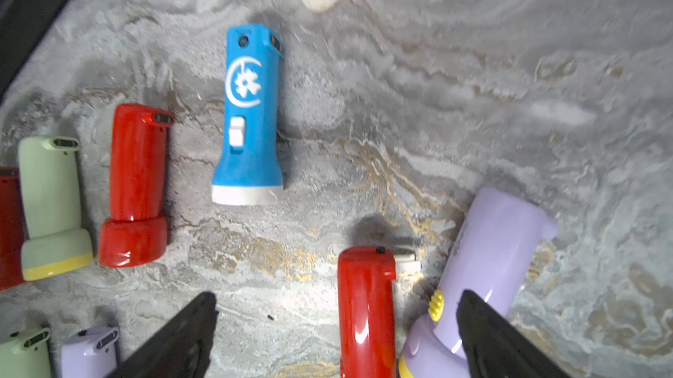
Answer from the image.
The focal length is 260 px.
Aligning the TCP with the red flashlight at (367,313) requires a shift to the right.
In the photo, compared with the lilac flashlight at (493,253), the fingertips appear lower.
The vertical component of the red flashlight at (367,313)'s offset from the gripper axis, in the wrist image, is 6.6 cm down.
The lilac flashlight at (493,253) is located 9.8 cm from the end effector's fingertips.
